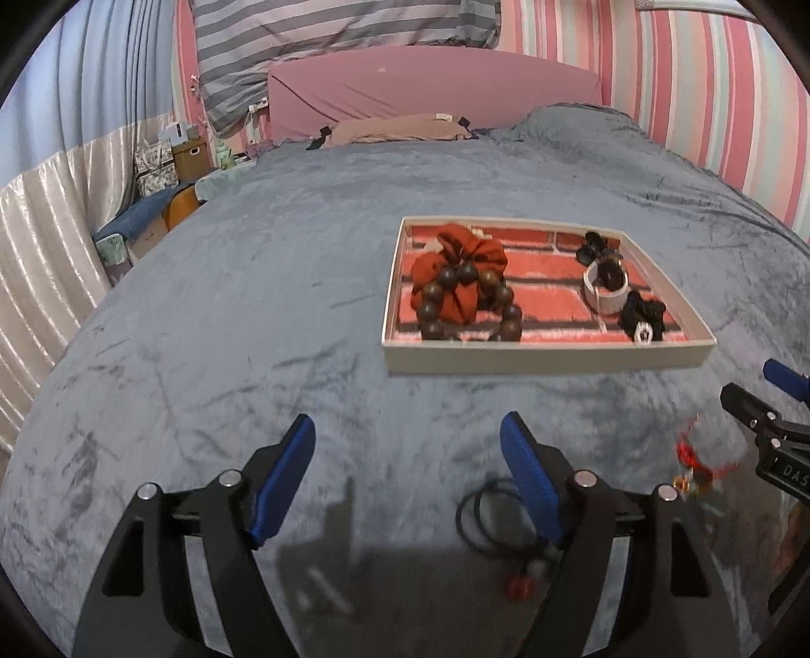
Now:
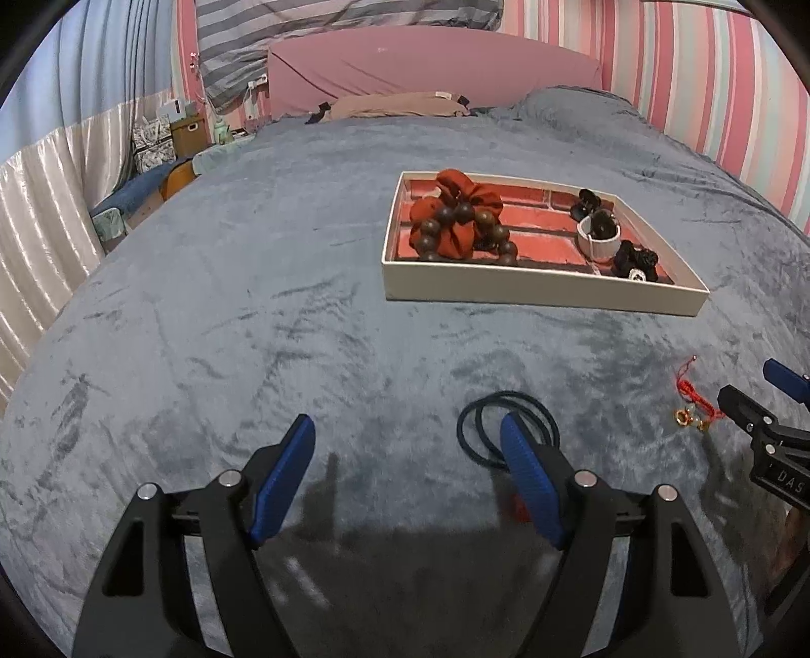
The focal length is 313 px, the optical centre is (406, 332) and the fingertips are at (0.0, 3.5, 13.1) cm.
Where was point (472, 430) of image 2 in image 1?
[471, 518]
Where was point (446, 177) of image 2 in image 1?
[448, 232]
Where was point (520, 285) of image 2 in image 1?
[523, 358]
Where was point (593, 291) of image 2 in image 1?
[597, 358]
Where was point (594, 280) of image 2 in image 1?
[599, 349]
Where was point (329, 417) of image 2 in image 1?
[333, 504]
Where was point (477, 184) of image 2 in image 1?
[480, 238]
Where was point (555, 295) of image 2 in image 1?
[558, 364]
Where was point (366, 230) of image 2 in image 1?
[367, 286]
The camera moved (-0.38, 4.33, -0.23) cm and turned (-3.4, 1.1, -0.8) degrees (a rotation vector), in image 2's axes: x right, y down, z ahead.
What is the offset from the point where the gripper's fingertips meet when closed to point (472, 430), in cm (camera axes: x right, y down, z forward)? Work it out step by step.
Same point in image 1: (471, 518)
Lens distortion: too large to triangulate
Depth ~ 15.7 cm
Right of the camera ~ 3.5 cm
Down from the camera ~ 5.2 cm
From the fingertips = (right, down, depth) - fingertips = (3.5, 5.2, 15.7) - (0.0, 3.5, 13.1) = (3.5, 1.7, 2.6) cm
Would closing now pinch that exact spot? no
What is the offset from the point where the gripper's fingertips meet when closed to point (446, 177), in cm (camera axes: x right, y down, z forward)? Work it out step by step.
Same point in image 1: (448, 232)
Lens distortion: too large to triangulate
Depth ~ 28.2 cm
Right of the camera ~ 4.0 cm
Down from the camera ~ -15.4 cm
From the fingertips = (right, down, depth) - fingertips = (4.0, -15.4, 28.2) - (0.0, 3.5, 13.1) = (4.0, -18.9, 15.1) cm
Would closing now pinch that exact spot? no
